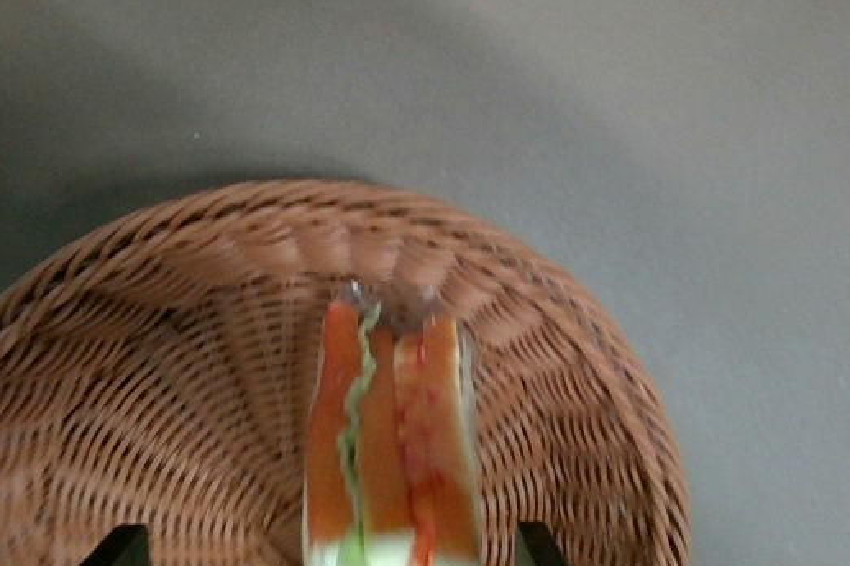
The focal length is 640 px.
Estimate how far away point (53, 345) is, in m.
0.22
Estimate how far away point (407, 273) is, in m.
0.24
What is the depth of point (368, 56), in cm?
26.3
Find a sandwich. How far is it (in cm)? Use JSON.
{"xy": [389, 488], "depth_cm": 19.4}
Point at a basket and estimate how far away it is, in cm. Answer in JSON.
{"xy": [138, 420], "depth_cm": 24.8}
